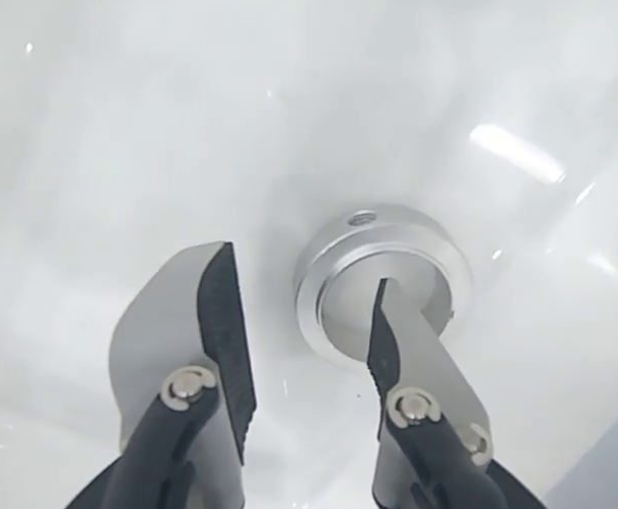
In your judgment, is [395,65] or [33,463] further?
[33,463]

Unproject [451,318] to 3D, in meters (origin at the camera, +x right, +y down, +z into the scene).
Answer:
(0.040, 0.018, 0.141)

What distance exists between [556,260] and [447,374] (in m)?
0.069

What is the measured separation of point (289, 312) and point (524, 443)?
0.358ft

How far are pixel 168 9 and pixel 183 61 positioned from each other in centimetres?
1.1

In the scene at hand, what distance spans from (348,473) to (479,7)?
0.493ft

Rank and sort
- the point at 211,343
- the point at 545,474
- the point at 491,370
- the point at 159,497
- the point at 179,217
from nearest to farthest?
the point at 159,497
the point at 211,343
the point at 179,217
the point at 491,370
the point at 545,474

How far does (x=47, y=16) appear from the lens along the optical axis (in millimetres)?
102

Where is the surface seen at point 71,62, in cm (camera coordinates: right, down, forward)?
(-5.3, -4.3, 10.7)

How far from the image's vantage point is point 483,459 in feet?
0.272

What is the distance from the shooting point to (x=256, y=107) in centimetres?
11.7

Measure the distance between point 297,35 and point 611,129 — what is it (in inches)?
3.33

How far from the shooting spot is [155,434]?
79mm

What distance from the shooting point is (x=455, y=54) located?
0.118 meters

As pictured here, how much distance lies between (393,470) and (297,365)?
0.072 meters

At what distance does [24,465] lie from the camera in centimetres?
13.6

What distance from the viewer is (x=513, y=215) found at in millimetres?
140

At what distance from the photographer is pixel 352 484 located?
0.175 metres

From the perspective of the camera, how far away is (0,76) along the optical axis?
10.6 cm

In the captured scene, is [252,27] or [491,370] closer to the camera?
[252,27]

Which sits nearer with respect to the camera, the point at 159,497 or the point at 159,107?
the point at 159,497

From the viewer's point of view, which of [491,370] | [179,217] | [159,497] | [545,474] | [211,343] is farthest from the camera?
[545,474]

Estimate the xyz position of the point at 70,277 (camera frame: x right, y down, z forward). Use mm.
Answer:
(-67, 6, 131)
